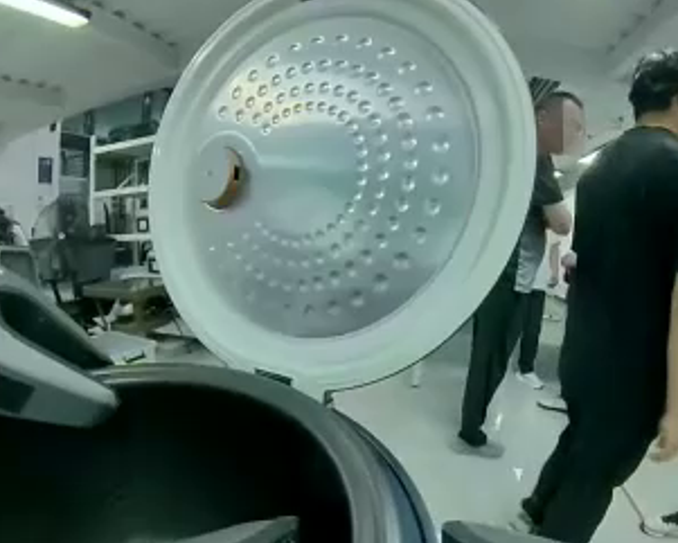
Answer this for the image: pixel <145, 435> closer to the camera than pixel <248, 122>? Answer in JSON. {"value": true}
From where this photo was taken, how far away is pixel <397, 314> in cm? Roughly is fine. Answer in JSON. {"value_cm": 18}
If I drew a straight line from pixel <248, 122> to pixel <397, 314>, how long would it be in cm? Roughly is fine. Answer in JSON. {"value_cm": 16}
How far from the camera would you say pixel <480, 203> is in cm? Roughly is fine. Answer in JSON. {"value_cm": 16}
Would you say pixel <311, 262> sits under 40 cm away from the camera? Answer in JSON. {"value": true}
